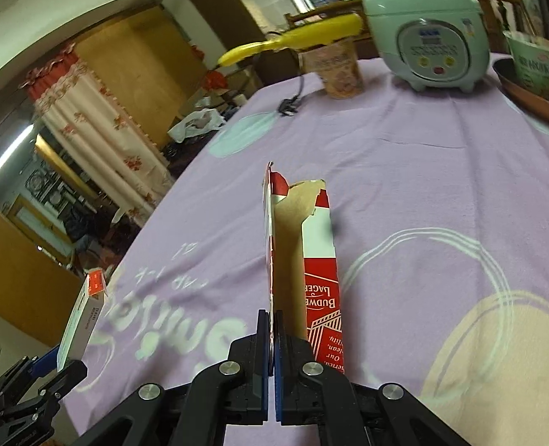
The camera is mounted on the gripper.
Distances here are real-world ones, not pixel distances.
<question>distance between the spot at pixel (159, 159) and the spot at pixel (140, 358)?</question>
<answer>181.2 cm</answer>
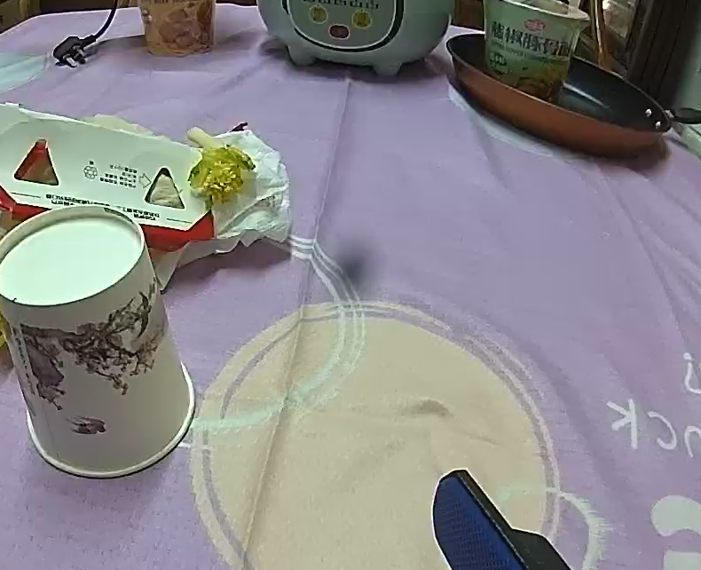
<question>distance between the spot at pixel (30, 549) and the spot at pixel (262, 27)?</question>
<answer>66.6 cm</answer>
